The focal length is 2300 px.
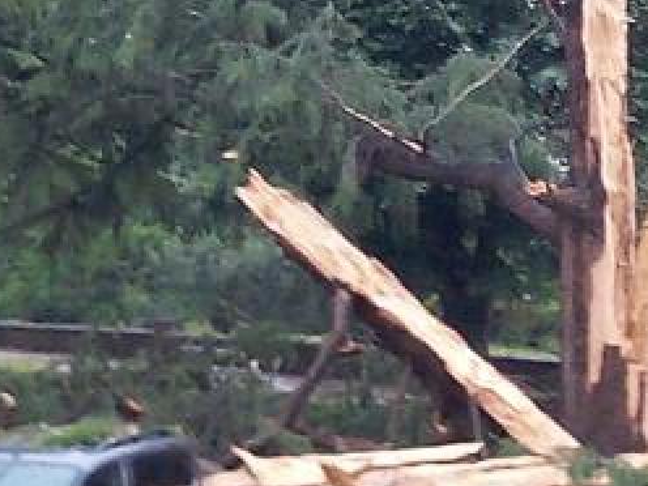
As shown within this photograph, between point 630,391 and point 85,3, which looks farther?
point 85,3

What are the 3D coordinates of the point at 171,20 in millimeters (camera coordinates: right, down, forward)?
(-2020, -2968, 30864)

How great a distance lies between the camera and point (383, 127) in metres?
28.1

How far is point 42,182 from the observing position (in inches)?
1253

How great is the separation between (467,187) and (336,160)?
2999 millimetres

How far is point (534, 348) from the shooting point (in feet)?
150

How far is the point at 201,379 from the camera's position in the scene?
28475 mm

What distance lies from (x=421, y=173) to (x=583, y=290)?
8.89 ft

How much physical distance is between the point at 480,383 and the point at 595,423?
1.35 m

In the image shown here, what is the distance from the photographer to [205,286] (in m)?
41.1

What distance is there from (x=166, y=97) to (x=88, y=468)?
10.7 metres

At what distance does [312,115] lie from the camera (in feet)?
92.8

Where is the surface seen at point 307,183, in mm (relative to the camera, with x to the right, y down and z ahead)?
(-211, -777, 30148)

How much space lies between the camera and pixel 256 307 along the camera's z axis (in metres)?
39.0

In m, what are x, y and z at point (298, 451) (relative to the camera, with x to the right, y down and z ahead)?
(-0.29, 2.38, 26.35)

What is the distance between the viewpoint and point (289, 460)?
24.4m

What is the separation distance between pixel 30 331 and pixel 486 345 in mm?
15341

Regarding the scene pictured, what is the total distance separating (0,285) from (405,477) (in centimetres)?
3018

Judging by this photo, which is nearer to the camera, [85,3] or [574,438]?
[574,438]

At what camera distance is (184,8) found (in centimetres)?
3098
